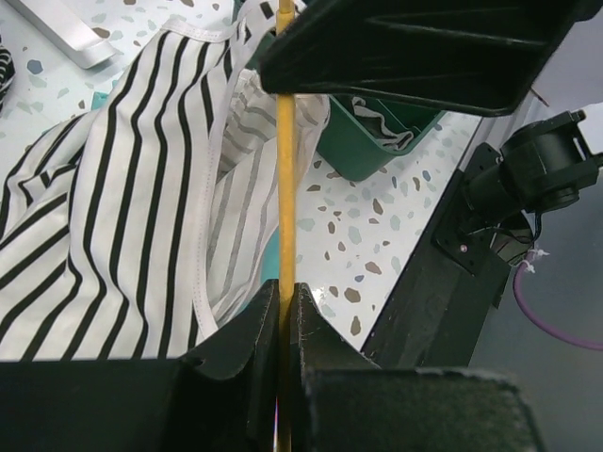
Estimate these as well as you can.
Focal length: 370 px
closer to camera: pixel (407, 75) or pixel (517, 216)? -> pixel (407, 75)
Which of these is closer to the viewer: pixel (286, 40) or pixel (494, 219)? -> pixel (286, 40)
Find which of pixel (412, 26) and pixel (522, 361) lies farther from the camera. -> pixel (522, 361)
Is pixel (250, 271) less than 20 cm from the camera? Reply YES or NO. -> NO
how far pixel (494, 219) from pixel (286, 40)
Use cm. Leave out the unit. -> 41.9
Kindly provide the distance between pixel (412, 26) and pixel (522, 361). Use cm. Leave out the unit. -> 44.3
